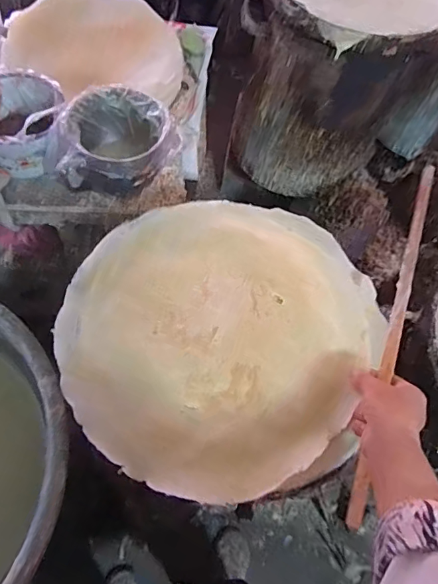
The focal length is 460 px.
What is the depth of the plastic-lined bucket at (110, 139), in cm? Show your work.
Edge pixels: (57, 139), (181, 140)
True span ≈ 18.8 cm
Apparent span = √((181 - 57)² + (140 - 139)²) = 124 px
Distance from the camera = focal length · true span / apparent span = 460 · 18.8 / 124 = 69.7 cm
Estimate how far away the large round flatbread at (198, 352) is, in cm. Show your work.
Edge pixels: (53, 346), (384, 346)
True span ≈ 40.8 cm
Apparent span = 384 - 53 = 331 px
Distance from the camera = focal length · true span / apparent span = 460 · 40.8 / 331 = 56.7 cm
